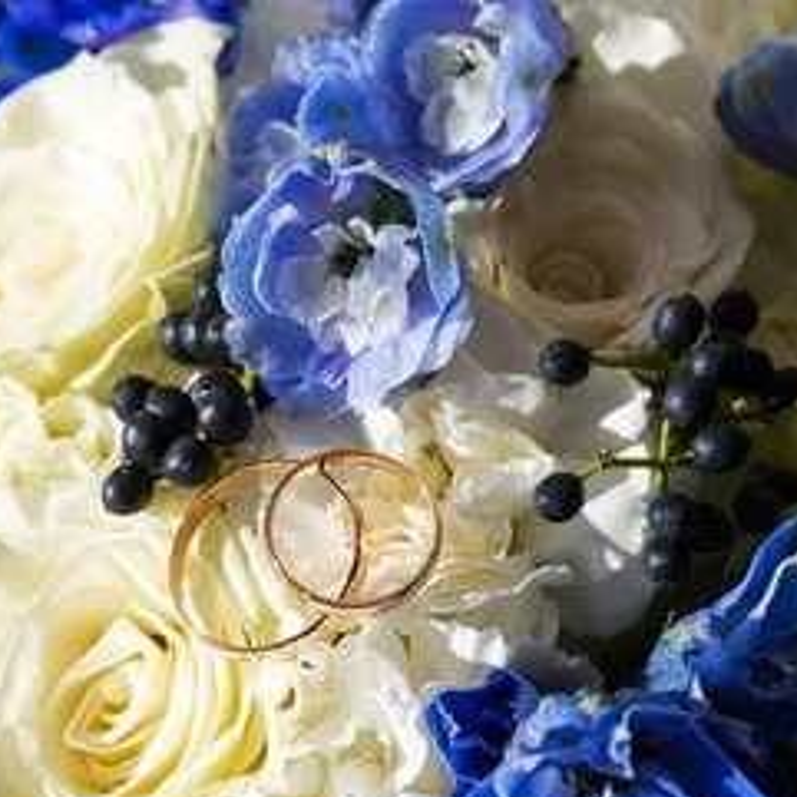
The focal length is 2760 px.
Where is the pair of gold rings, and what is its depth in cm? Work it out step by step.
Position in the image: (276, 557)
Edges: (170, 577), (441, 520)
Size in pixels = √((441 - 170)² + (577 - 520)²) = 277 px
True size ≈ 3.0 cm
Distance from the camera = focal length × true size / size in pixels = 2760 × 3.0 / 277 = 29.9 cm
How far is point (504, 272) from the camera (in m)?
0.32
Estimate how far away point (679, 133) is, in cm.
32.2
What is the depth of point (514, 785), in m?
0.28
